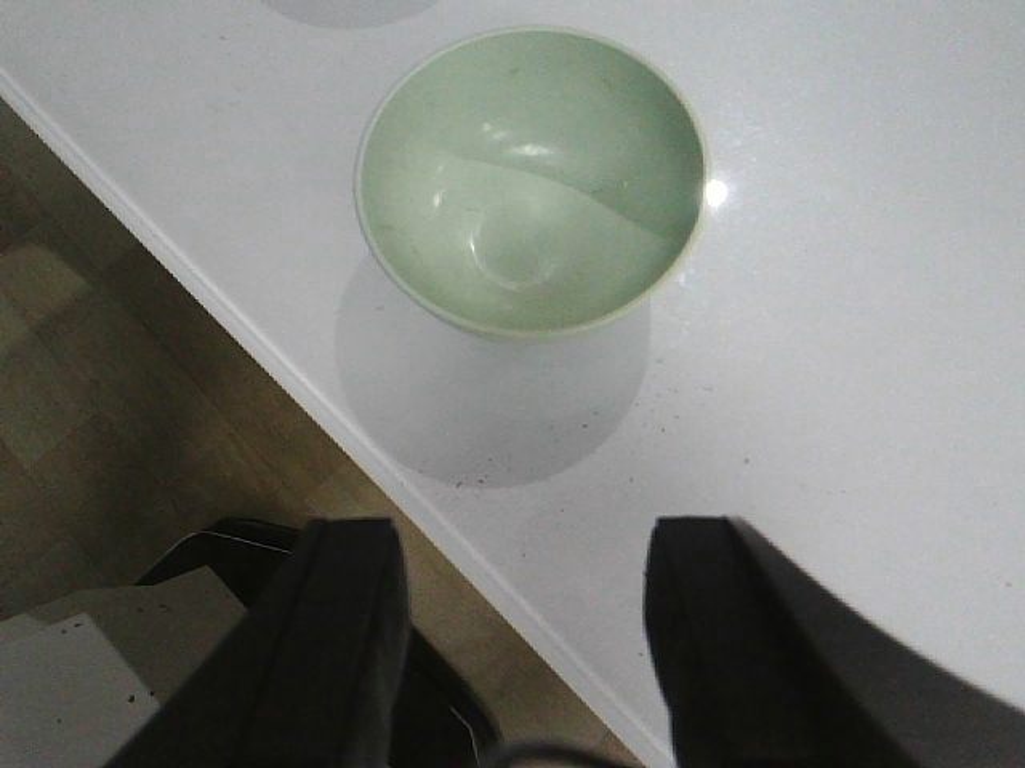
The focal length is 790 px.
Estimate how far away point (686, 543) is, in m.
0.10
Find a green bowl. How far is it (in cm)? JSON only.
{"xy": [532, 167], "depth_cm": 35.6}
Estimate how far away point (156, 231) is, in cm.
36.6
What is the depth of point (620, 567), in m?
0.31
